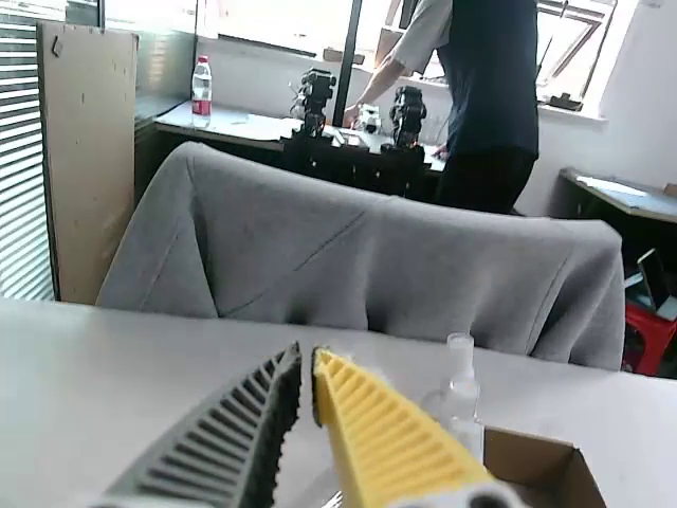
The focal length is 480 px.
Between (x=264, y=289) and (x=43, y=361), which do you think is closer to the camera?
(x=43, y=361)

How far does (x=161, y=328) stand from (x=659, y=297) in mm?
1563

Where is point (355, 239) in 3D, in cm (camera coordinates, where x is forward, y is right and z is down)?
(49.9, 1.7, -1.6)

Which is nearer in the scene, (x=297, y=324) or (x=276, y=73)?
(x=297, y=324)

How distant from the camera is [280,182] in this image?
48.3 centimetres

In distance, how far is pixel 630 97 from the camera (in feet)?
6.830

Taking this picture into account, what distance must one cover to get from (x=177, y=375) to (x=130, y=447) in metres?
0.088

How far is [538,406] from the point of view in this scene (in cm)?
50.6

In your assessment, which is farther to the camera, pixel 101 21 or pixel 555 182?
pixel 555 182

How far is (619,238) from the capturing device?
54.0cm

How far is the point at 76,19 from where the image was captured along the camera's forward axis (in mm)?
999

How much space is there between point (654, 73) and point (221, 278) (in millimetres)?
2270

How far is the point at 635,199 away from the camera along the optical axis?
1752 mm

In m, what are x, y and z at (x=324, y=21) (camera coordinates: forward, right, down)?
(2.072, -0.069, -1.009)

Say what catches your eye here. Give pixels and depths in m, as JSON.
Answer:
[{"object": "soft grey chair", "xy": [349, 266], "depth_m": 0.511}]

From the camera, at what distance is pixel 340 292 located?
1.724 feet

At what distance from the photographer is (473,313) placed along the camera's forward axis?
54.8 centimetres

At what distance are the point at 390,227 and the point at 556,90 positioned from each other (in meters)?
2.182
